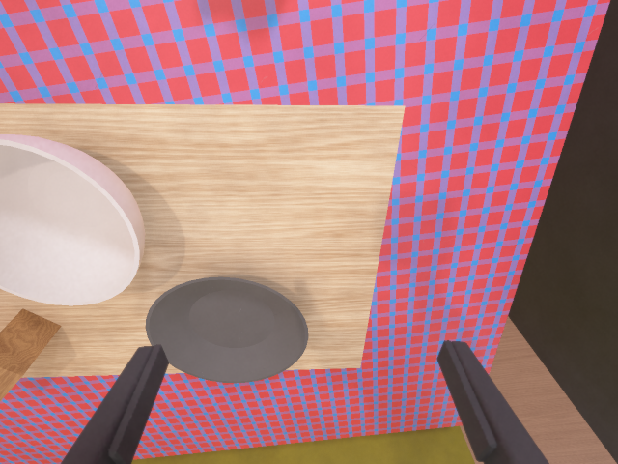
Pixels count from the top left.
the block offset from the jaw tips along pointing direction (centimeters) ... 11.5
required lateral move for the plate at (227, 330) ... left
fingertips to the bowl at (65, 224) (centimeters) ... 23.8
